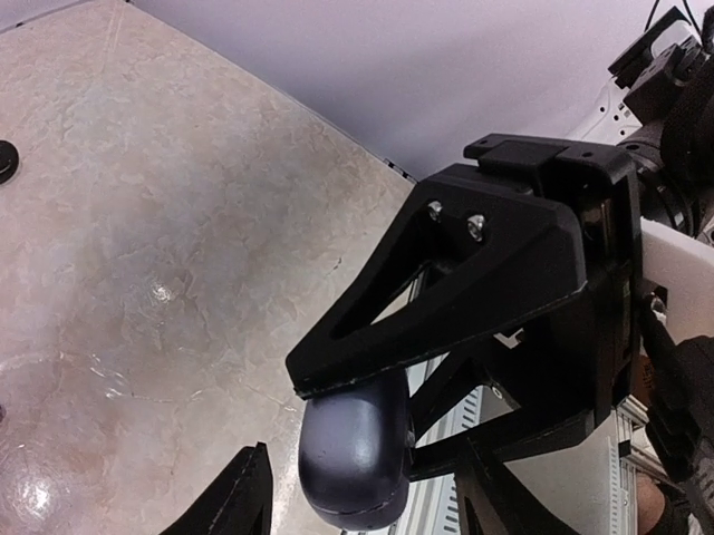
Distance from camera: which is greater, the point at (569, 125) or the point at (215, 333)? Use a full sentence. From the camera's viewpoint, the farther of the point at (569, 125) and the point at (215, 333) is the point at (569, 125).
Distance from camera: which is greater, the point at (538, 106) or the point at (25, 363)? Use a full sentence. From the camera's viewpoint, the farther of the point at (538, 106) and the point at (25, 363) is the point at (538, 106).
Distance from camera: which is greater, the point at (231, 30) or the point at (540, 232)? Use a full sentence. From the camera's viewpoint, the farther of the point at (231, 30) and the point at (540, 232) is the point at (231, 30).
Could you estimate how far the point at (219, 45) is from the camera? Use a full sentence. Relative to the camera, the point at (219, 45) sits at a depth of 615 mm.
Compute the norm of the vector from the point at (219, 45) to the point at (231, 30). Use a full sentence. The point at (231, 30) lies at a distance from the point at (219, 45) of about 40 mm.
